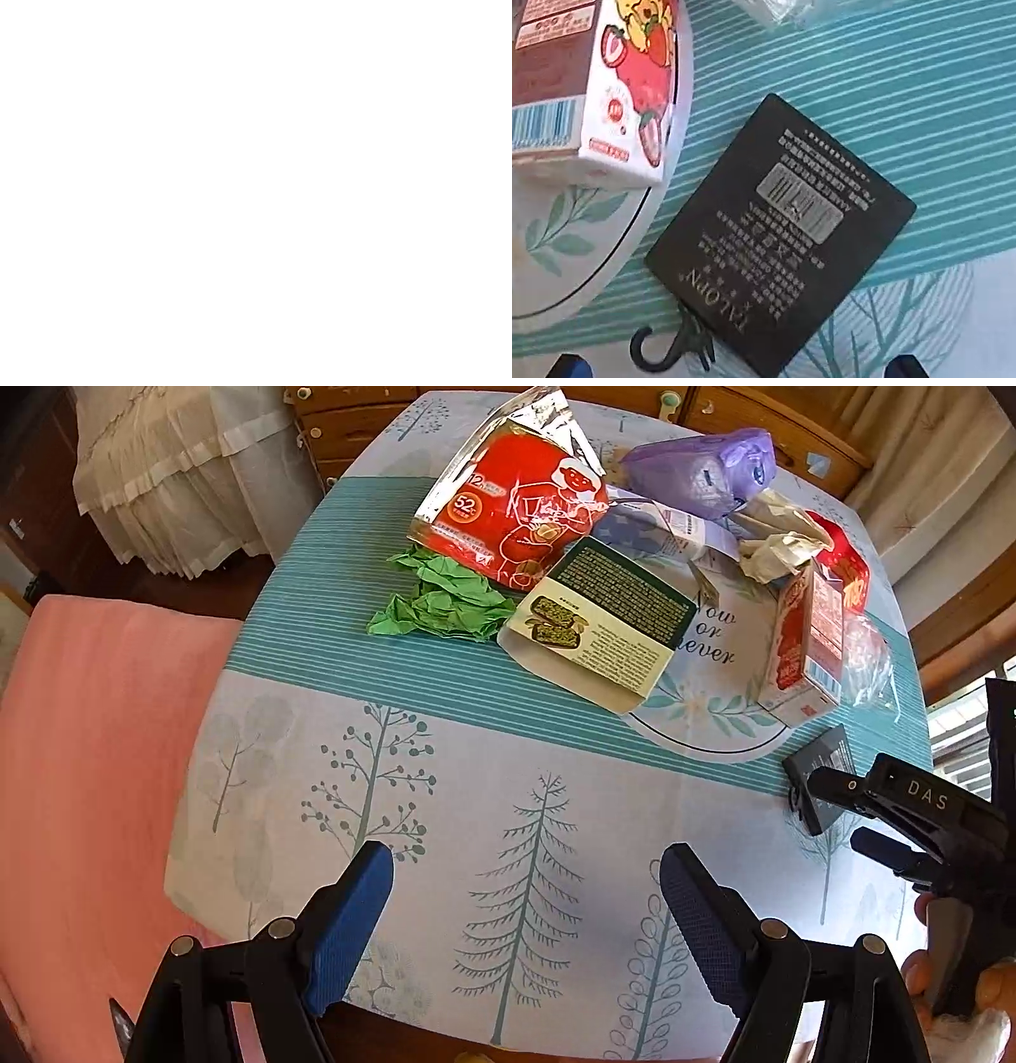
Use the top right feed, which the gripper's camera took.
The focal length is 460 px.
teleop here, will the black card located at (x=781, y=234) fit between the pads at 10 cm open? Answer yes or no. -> yes
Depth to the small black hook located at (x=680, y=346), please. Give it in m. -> approx. 0.159 m
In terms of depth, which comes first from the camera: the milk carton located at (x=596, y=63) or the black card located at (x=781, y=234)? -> the milk carton
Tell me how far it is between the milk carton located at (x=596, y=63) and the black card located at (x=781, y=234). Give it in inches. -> approx. 3.0 in
